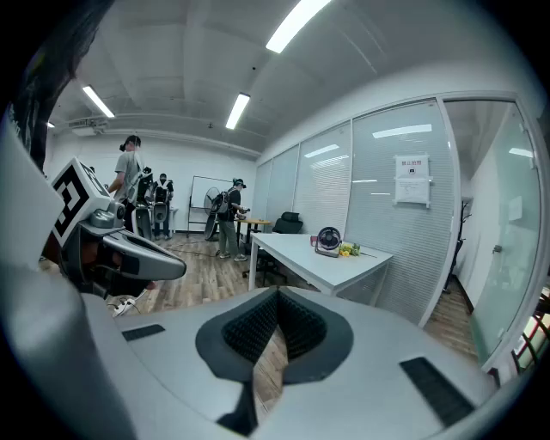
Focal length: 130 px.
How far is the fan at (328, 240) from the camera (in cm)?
84.5
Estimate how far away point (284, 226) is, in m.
2.202
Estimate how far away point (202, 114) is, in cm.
286.0
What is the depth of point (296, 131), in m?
2.407
